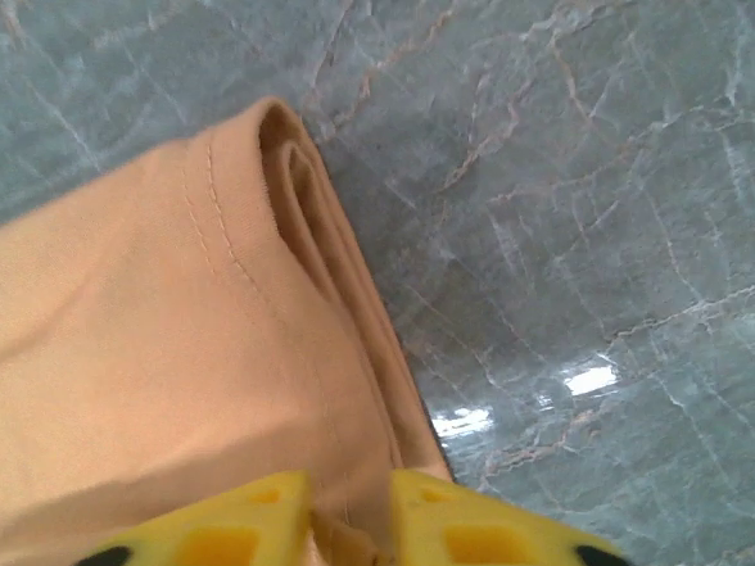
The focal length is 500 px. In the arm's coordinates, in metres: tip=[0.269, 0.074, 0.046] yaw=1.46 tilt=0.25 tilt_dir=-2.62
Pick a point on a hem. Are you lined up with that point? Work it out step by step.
Hem: at (351, 546)
Going straight down, the gripper lands at: (362, 449)
Gap right in the picture: about -0.001 m
Gap up in the picture: about -0.017 m
Picture right, in the arm's axes = (cos(yaw), sin(yaw)) = (cos(1.46), sin(1.46)) = (0.111, 0.994)
Picture up, in the arm's axes = (-sin(yaw), cos(yaw)) = (-0.994, 0.111)
Move = gap right * picture right + gap up * picture up = -0.001 * (0.111, 0.994) + (-0.017) * (-0.994, 0.111) = (0.017, -0.003) m
Goal = tip + move = (0.269, 0.074) + (0.017, -0.003) = (0.286, 0.071) m
Length of the move = sqrt(0.017^2 + (-0.003)^2) = 0.017 m
Lined up (within 0.02 m)? 0.017 < 0.02, so yes
